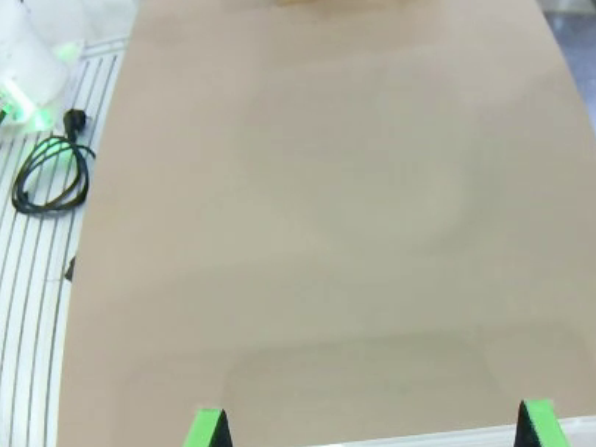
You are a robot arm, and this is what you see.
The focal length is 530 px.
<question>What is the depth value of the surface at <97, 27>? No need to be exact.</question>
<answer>1.99 meters</answer>
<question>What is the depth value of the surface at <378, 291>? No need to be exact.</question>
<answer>0.49 meters</answer>
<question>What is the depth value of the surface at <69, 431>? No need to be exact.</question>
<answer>0.47 meters</answer>
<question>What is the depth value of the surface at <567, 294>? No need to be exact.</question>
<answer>0.46 meters</answer>
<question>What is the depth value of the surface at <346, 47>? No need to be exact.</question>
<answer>0.67 meters</answer>
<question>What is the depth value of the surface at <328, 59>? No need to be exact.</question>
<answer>0.66 meters</answer>
